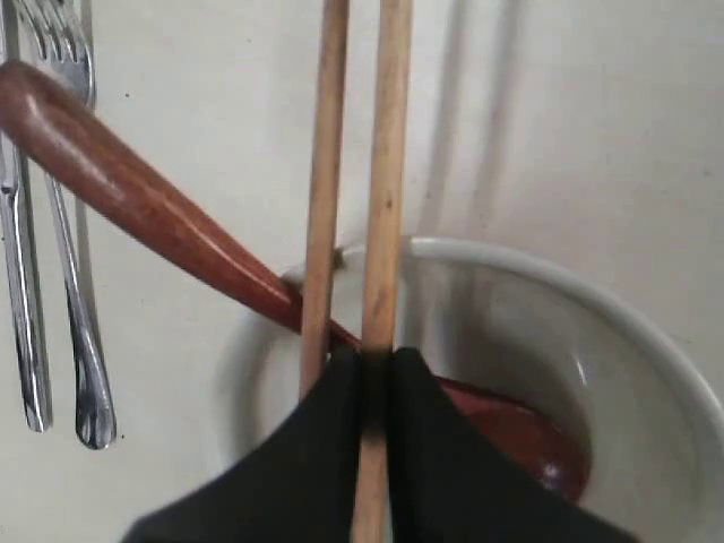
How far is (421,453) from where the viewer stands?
7.7 centimetres

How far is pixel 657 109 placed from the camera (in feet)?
0.473

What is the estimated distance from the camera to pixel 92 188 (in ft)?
0.353

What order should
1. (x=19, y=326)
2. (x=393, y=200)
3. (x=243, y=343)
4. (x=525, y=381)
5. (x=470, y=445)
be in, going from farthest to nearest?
(x=19, y=326), (x=243, y=343), (x=525, y=381), (x=393, y=200), (x=470, y=445)

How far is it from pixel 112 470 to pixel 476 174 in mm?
208

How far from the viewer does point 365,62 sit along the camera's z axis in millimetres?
164

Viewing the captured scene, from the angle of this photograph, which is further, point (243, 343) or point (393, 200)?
point (243, 343)

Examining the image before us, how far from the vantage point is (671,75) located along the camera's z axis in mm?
141

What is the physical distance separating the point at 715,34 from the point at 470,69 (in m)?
0.059

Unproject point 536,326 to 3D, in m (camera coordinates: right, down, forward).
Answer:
(0.052, 0.023, 0.166)

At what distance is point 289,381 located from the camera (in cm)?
20.6

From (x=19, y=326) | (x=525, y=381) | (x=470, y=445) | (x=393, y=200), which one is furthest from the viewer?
(x=19, y=326)

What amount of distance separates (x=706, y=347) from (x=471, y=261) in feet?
0.224

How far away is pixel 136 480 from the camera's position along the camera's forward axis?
0.814 feet

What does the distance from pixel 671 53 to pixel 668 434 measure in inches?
4.17

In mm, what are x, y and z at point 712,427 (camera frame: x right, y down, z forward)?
(98, 49, 157)

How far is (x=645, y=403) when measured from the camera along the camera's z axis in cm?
16.4

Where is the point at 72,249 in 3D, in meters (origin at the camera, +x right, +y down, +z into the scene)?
(-0.112, 0.000, 0.219)

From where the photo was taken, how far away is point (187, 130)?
189 mm

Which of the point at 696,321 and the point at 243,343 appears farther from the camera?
the point at 243,343

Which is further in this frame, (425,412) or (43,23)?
(43,23)

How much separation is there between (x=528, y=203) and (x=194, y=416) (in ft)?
0.510

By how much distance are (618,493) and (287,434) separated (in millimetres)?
135
